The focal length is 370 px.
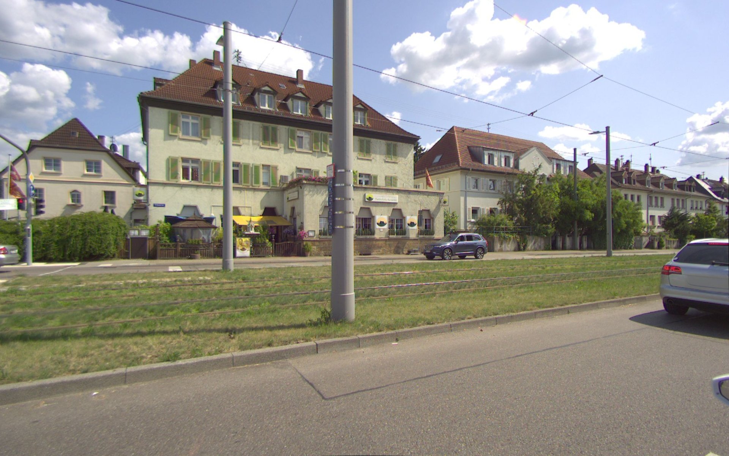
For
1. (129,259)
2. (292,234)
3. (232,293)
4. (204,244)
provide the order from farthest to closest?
(292,234) > (204,244) > (129,259) > (232,293)

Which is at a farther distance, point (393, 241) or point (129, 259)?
point (393, 241)

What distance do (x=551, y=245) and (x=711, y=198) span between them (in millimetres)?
56864

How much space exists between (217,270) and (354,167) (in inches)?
651

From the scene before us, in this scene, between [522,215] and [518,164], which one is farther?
[518,164]

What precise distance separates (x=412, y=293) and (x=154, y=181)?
23207 millimetres

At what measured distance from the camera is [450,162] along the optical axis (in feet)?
131

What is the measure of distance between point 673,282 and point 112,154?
4648 cm

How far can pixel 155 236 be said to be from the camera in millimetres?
21809

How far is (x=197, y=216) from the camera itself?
76.0 feet

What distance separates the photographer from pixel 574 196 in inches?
1669

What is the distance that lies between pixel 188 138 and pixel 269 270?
17.9 meters

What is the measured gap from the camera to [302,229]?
25402 millimetres

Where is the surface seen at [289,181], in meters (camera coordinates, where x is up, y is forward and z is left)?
(3.51, 27.78, 5.79)

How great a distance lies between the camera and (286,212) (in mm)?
28720

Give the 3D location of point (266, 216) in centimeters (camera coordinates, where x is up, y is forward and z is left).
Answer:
(105, 2820, 761)

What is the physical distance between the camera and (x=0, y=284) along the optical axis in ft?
31.2

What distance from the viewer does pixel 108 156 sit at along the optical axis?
39.1 meters

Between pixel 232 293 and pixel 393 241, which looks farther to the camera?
pixel 393 241

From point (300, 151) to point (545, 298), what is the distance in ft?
84.2

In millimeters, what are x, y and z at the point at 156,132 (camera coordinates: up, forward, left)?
(6372, 25357, 14323)

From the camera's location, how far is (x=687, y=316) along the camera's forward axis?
6740mm

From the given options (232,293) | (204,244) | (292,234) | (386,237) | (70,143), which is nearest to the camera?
(232,293)
